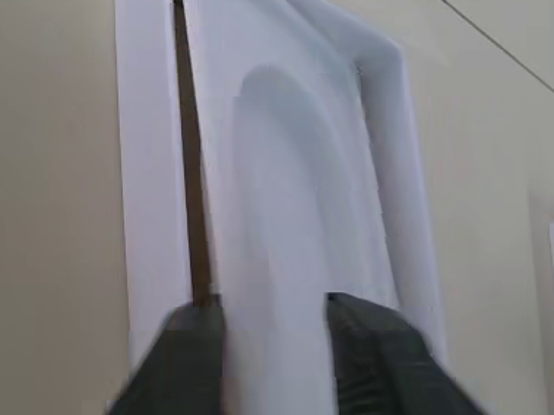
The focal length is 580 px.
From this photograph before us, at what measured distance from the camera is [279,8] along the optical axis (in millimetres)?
154

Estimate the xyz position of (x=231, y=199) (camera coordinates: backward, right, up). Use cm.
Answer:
(-11.6, -0.9, 0.1)

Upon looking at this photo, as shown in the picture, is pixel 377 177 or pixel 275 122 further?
pixel 377 177

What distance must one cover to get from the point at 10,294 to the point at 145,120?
0.045m

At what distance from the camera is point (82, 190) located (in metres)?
0.118

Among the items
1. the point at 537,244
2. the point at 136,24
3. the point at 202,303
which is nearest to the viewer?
the point at 202,303

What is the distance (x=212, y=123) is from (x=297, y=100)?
47mm

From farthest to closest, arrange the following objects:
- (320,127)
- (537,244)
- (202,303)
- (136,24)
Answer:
(537,244)
(320,127)
(136,24)
(202,303)

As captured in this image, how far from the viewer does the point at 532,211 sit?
0.302 m

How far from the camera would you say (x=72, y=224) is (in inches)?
4.50

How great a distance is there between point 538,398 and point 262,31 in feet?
0.672

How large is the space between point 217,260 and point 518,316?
0.196 m

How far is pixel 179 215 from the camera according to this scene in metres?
0.109

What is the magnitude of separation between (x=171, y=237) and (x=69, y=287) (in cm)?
2.3

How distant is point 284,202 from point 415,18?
149 millimetres

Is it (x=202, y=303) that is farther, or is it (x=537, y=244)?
(x=537, y=244)

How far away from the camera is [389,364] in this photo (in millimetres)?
72

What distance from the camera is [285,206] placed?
14.6 cm

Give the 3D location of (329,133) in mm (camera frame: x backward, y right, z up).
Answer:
(-168, 14, 21)

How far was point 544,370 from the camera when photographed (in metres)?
0.267

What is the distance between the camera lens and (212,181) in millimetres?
112

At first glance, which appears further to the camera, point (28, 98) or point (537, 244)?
point (537, 244)

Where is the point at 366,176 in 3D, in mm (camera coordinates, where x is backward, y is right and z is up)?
(-177, 26, 9)
